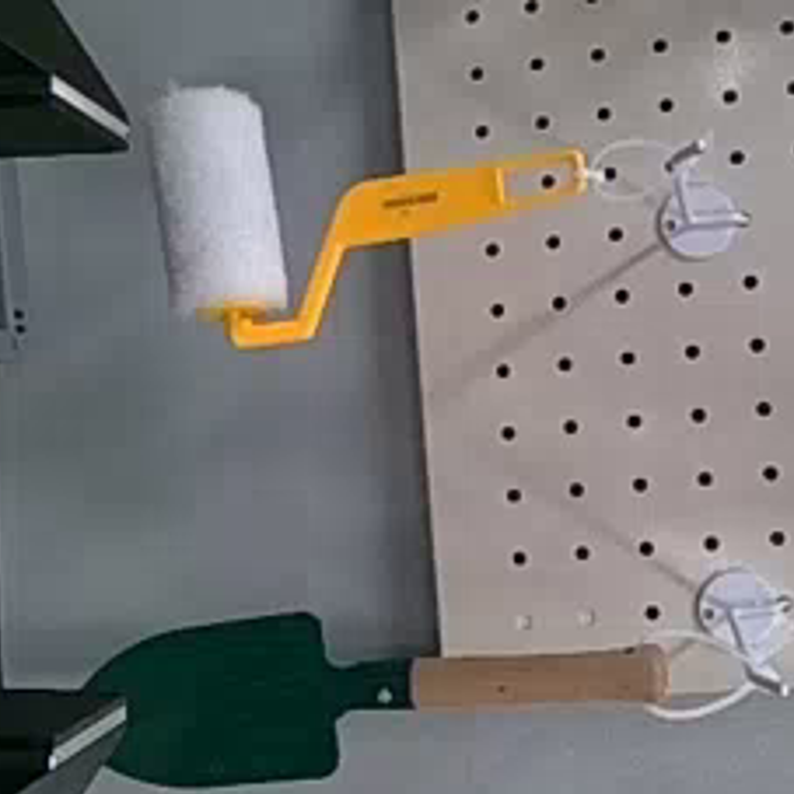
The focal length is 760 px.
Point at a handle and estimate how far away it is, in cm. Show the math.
Position in the image: (620, 673)
Edge pixels: (413, 682), (665, 672)
Apparent span = sqrt((665 - 413)^2 + (682 - 672)^2) = 252 px
Physical span: about 8.8 cm
Depth = focal length * physical span / apparent span = 760 * 8.8 / 252 = 26.5 cm
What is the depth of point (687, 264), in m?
0.35
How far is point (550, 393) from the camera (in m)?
0.35
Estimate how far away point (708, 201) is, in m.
0.34
